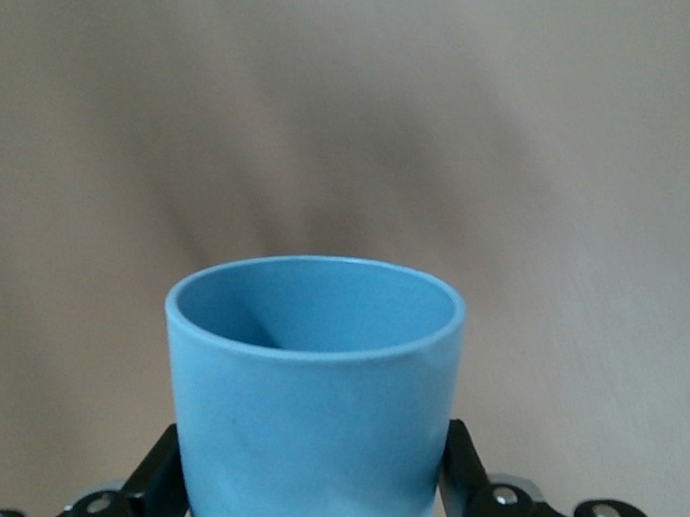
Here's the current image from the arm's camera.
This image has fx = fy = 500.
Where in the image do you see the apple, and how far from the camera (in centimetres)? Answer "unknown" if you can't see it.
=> unknown
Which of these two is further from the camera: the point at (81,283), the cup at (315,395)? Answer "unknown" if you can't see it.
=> the point at (81,283)
